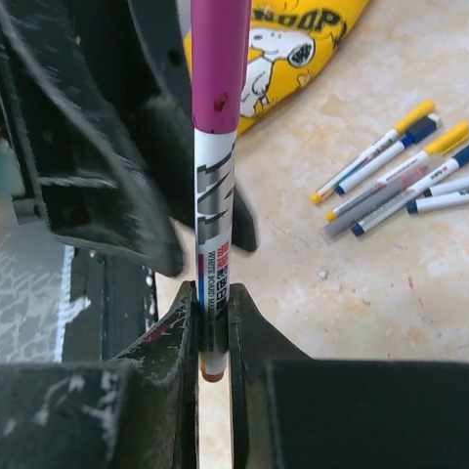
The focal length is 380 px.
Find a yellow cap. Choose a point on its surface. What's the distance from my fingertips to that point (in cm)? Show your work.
Where the fingertips would meet: at (219, 289), depth ≈ 14.9 cm
Yellow cap: at (426, 106), depth ≈ 34.9 cm
Forward = object depth - fingertip depth = 34.9 - 14.9 = 20.0 cm
Right of the fingertips ≈ 18.5 cm
Down from the fingertips ≈ -14.0 cm
Distance = √(forward² + right² + down²) = √(20.0² + 18.5² + (-14.0)²) = 30.6 cm
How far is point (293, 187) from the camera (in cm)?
38.5
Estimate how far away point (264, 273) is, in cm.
35.0
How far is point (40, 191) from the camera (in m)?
0.15
